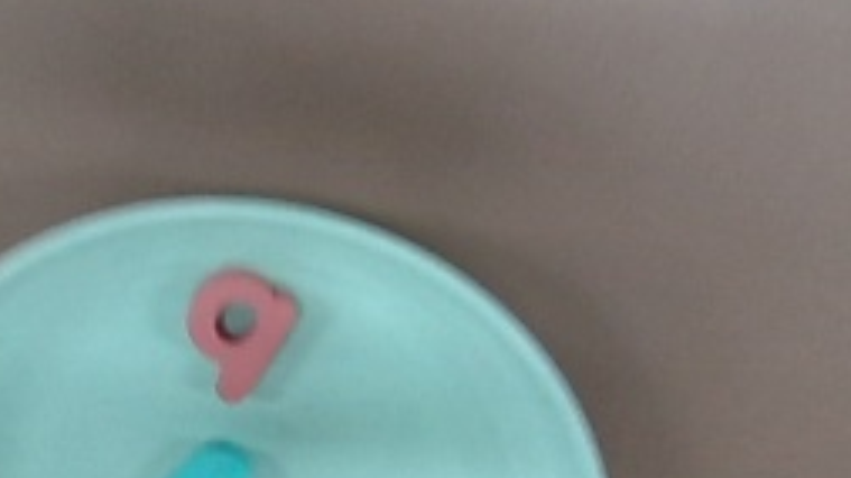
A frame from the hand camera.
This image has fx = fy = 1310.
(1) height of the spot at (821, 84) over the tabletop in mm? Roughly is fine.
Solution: 0 millimeters.
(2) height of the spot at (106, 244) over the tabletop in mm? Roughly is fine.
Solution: 18 millimeters.
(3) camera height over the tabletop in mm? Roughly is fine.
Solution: 324 millimeters.
